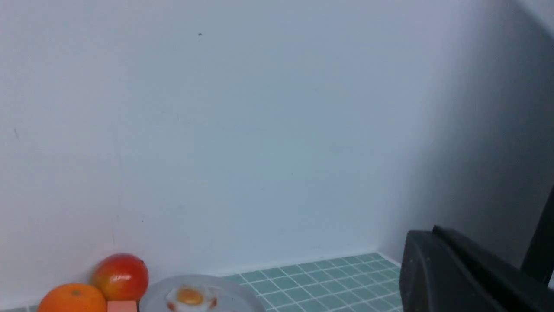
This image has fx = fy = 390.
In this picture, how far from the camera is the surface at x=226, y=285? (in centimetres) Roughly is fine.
67 cm
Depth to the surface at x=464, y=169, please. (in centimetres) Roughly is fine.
114 cm
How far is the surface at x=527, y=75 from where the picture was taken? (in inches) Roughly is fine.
48 in
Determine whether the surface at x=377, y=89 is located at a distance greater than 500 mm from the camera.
yes
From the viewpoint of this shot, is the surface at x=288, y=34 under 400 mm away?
no
